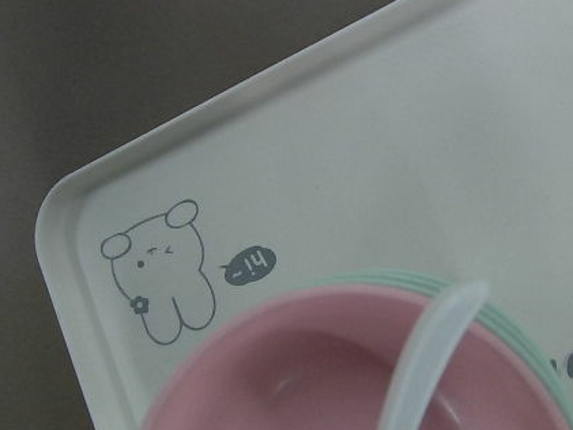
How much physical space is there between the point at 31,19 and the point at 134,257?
14.8 centimetres

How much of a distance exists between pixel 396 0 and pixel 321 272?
0.13 metres

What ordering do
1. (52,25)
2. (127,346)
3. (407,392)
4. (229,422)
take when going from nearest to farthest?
(407,392) < (229,422) < (127,346) < (52,25)

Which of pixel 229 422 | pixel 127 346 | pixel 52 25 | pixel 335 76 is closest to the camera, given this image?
pixel 229 422

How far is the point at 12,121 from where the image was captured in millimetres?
357

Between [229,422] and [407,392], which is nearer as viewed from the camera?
[407,392]

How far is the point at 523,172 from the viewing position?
26.3 centimetres

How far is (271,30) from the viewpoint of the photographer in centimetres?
30.6

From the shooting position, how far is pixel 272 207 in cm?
30.2

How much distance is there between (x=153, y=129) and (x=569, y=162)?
0.20 metres

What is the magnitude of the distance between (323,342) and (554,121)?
0.14 m

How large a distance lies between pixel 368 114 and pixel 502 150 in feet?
0.20

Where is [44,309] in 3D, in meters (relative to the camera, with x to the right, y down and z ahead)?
(-0.130, 0.051, 0.345)

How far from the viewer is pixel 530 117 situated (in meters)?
0.26

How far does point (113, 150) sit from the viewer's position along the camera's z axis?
1.094 feet

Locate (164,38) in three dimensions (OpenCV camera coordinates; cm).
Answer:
(-6.3, -9.1, 32.6)

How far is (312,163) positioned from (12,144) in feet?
0.57

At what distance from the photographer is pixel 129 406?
323mm

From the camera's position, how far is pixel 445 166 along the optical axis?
27.5cm

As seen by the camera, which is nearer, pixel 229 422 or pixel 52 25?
pixel 229 422

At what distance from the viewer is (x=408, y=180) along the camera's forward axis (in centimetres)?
28.0

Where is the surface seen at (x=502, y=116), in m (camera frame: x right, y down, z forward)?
(0.093, -0.043, 0.267)

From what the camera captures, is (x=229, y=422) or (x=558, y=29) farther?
(x=558, y=29)
